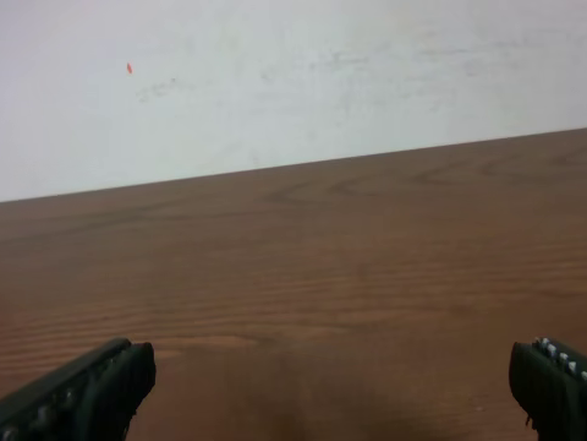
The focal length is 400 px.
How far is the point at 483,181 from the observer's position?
1.614 ft

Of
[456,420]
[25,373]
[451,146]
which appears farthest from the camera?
[451,146]

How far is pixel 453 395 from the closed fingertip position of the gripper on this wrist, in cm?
20.7

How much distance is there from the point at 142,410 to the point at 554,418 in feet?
0.923

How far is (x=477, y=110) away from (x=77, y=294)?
0.571 metres

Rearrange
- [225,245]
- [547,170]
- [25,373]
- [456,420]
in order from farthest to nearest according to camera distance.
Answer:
[547,170] > [225,245] > [25,373] > [456,420]

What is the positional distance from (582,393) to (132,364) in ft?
0.306

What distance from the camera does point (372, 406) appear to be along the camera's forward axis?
26.0cm

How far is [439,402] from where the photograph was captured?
0.830 feet

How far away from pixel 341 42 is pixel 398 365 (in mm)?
425

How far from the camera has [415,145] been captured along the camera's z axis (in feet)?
1.983

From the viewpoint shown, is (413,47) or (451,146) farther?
(451,146)

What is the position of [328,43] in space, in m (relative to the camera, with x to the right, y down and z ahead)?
(0.047, -0.238, 0.531)

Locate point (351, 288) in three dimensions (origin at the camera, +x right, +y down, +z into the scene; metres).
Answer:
(0.054, 0.062, 0.361)

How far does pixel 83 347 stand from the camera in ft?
1.154

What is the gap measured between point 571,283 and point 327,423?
0.242 m

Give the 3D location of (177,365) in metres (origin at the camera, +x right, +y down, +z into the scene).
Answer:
(-0.089, 0.112, 0.318)

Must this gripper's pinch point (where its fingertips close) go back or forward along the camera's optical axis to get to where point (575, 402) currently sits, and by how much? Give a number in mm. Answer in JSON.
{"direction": "back", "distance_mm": 27}

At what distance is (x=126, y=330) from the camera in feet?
1.184

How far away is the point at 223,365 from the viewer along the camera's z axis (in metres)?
0.311

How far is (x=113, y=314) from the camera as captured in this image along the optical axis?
384 millimetres

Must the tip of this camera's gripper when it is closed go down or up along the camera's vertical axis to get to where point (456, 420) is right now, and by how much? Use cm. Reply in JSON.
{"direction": "down", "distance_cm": 9.3}

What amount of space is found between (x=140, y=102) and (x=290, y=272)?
345 mm

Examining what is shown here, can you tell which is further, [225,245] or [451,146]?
[451,146]

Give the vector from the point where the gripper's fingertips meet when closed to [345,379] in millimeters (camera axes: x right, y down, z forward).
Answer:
(28, 80, 187)

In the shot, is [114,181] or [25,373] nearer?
[25,373]

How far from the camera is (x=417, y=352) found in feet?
0.951
